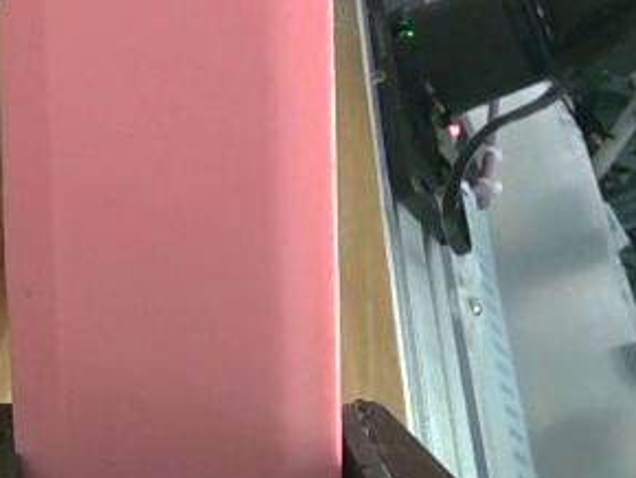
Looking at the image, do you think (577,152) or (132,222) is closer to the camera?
(132,222)

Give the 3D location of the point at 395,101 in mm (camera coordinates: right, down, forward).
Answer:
(37, -67, 427)

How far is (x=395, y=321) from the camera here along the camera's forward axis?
1.162ft

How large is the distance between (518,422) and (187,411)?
0.387m

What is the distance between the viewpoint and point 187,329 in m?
0.080

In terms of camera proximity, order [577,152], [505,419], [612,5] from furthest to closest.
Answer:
[577,152] > [505,419] > [612,5]

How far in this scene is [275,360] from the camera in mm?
81

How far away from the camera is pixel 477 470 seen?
37.8 cm

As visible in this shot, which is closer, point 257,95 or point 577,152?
point 257,95

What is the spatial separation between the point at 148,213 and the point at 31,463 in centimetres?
2.6

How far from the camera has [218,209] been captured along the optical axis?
3.11 inches

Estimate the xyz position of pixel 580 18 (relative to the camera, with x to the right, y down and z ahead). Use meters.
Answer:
(0.115, -0.099, 0.395)

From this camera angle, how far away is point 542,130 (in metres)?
0.829

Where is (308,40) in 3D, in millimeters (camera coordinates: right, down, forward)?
(-1, -18, 79)

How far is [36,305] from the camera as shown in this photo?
7.9 centimetres

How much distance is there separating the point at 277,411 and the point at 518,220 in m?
0.548

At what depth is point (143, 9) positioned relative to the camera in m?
0.076

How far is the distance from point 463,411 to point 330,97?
12.70 inches

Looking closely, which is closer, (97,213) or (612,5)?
(97,213)

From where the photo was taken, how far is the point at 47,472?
0.081m

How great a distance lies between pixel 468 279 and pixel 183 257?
0.380 metres

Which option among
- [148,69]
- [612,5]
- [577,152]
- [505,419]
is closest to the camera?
[148,69]

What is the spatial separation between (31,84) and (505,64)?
0.381 m
